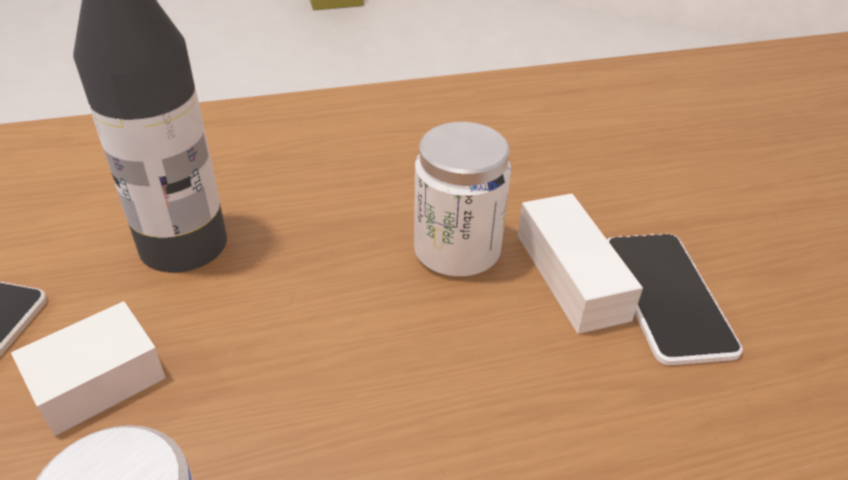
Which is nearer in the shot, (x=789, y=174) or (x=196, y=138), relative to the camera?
(x=196, y=138)

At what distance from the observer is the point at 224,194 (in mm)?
681

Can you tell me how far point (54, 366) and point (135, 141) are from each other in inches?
6.50

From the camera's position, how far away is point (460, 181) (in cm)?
53.4

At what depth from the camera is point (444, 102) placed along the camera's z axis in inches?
32.18

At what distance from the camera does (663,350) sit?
0.537 metres

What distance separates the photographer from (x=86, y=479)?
0.338 meters

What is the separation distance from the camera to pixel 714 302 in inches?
22.69

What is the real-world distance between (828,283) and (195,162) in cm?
53.5

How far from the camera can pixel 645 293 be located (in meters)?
0.582

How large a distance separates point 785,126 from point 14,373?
2.586ft

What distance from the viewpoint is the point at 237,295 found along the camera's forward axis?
0.581 metres

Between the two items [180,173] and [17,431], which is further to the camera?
[180,173]

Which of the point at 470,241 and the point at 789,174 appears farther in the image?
the point at 789,174

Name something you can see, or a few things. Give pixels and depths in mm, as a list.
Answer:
- phone (675, 302): 575 mm
- block (88, 367): 481 mm

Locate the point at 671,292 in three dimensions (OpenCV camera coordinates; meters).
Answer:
(0.203, 0.043, 0.584)

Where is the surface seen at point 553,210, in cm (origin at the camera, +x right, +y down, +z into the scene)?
(11.1, -2.5, 61.1)

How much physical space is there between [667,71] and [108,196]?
66.0 centimetres
